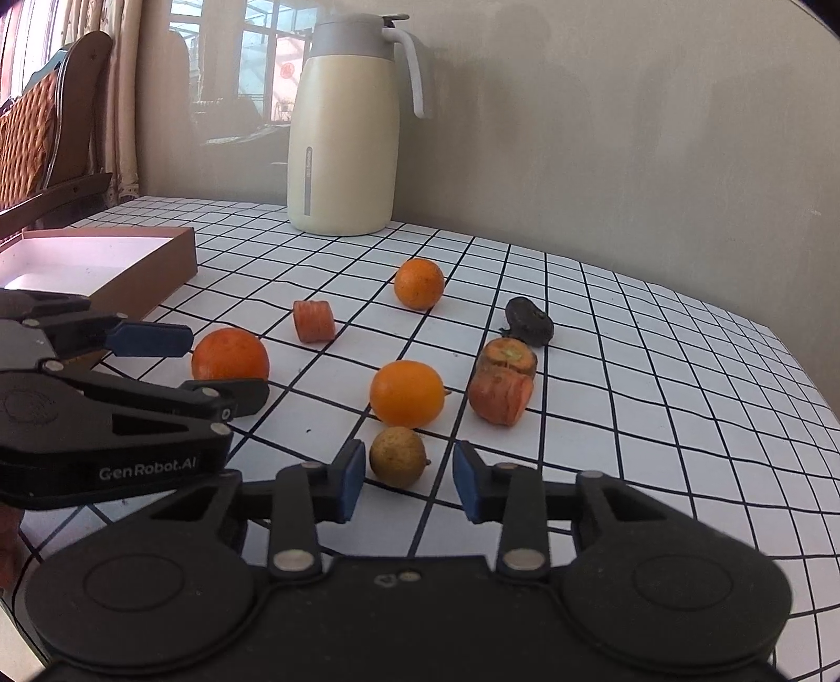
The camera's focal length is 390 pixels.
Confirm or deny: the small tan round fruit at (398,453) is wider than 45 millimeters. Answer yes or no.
No.
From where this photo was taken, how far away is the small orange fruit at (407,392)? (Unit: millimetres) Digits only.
183
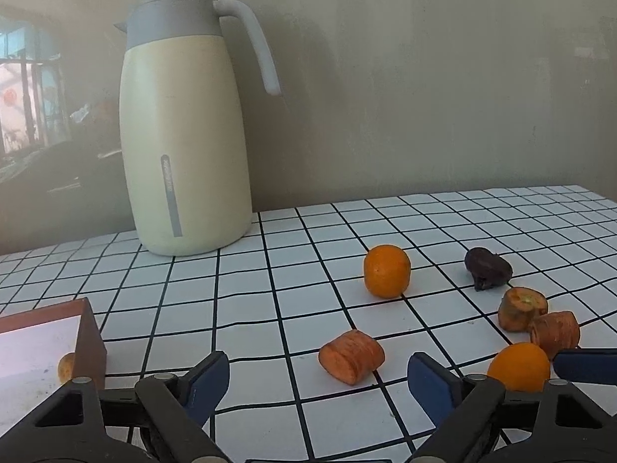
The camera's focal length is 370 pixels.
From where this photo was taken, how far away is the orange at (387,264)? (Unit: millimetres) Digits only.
262
